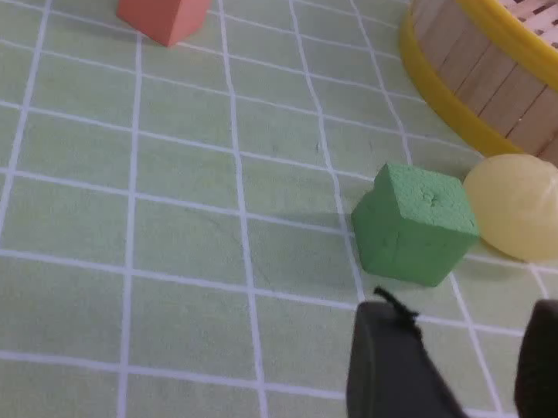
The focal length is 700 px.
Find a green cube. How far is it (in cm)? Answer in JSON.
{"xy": [415, 223], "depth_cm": 26.6}
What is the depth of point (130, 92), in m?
0.320
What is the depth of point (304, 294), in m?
0.264
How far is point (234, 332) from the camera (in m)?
0.240
